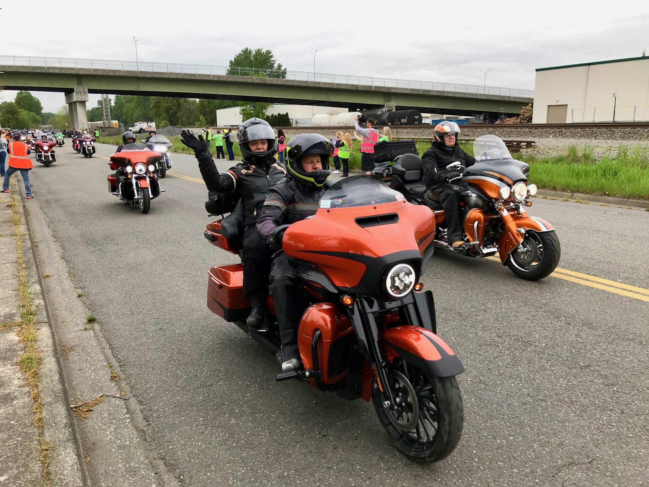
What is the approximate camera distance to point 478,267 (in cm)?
675

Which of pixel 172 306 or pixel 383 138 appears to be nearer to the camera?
pixel 172 306

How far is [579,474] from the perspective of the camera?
2771 mm

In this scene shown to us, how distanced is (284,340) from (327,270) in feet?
2.11

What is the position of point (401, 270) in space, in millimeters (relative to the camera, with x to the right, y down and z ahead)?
(383, 134, 2656)

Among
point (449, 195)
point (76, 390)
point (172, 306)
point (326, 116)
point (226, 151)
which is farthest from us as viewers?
point (326, 116)

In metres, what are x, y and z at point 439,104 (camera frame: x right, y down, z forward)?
(15.44, -18.64, 71.38)

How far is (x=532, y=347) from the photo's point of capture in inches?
169

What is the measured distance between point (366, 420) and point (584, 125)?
63.9ft

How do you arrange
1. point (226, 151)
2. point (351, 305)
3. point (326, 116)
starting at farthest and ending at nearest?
point (326, 116)
point (226, 151)
point (351, 305)

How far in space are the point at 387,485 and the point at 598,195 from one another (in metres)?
11.2

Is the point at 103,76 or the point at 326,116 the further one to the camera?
the point at 326,116

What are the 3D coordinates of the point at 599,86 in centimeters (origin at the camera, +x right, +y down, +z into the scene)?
(2357, -1347, 4547)

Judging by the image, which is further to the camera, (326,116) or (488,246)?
(326,116)

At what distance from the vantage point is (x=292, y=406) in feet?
11.7

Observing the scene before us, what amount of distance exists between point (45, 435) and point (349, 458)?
175 centimetres

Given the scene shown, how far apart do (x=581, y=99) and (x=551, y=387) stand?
49886mm

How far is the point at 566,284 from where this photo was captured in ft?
19.0

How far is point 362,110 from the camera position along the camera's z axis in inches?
2854

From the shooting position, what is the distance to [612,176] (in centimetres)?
1260

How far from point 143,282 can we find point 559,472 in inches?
199

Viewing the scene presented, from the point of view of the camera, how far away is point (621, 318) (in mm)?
4801

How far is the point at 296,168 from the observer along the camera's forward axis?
3.59m
